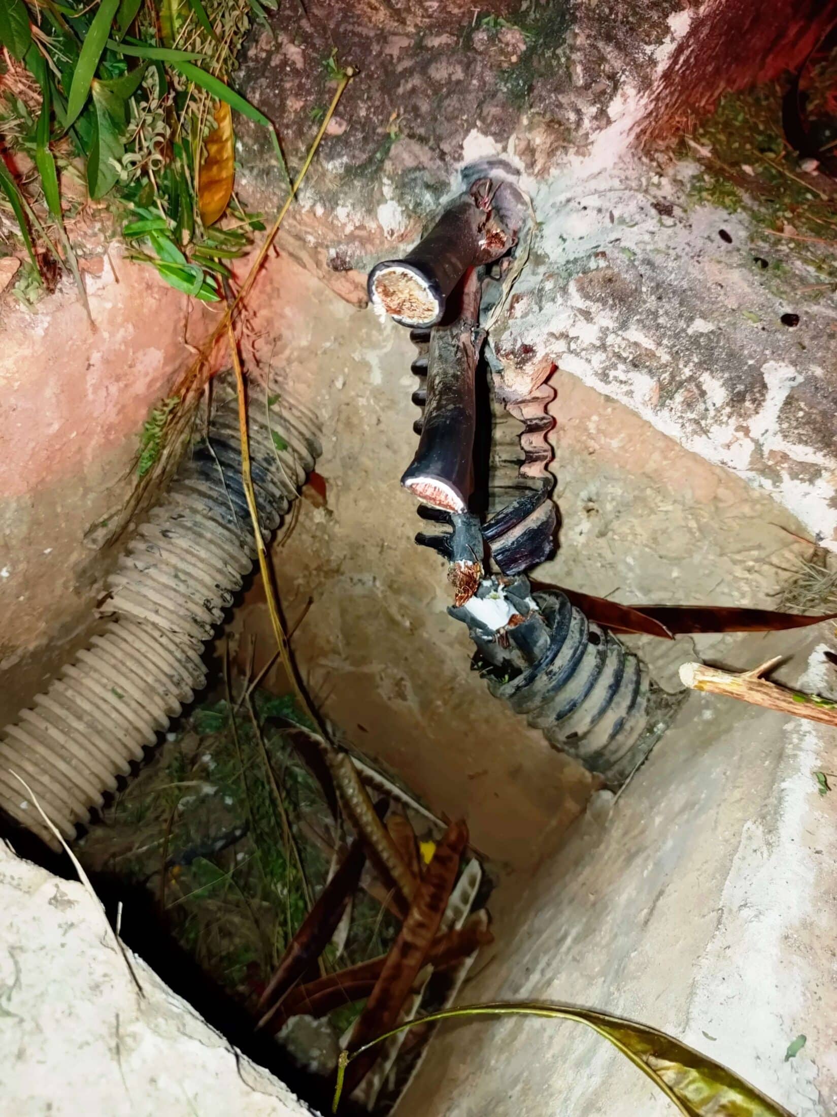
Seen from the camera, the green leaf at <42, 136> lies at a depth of 439 millimeters.
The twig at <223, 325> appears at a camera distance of 577 millimeters.
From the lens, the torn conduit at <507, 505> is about 518 millimeters away.
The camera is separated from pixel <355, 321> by 594 millimeters.
